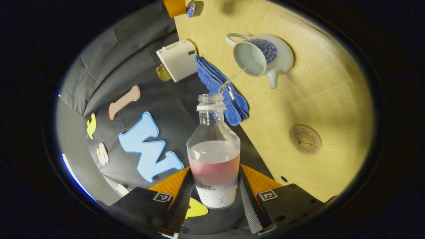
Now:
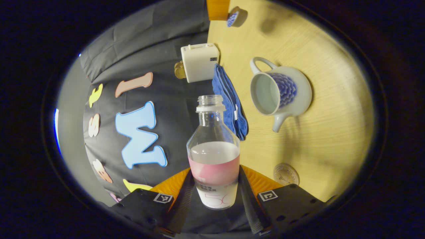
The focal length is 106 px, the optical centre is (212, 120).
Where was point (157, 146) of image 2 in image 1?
[168, 152]
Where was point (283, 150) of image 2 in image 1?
[289, 111]
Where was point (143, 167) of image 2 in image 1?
[162, 177]
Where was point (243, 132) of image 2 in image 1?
[245, 109]
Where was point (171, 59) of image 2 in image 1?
[150, 67]
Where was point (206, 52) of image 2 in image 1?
[182, 48]
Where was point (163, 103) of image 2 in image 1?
[159, 109]
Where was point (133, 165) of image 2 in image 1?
[152, 178]
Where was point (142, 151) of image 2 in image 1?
[156, 161]
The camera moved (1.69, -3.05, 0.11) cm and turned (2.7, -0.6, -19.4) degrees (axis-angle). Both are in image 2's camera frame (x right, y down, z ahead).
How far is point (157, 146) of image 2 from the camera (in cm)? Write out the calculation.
In image 1: (168, 152)
Lens distortion: too large to triangulate
Depth by eye ≈ 47.3 cm
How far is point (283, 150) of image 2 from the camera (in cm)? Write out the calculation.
In image 1: (289, 111)
Lens distortion: too large to triangulate
Depth by eye ≈ 19.0 cm
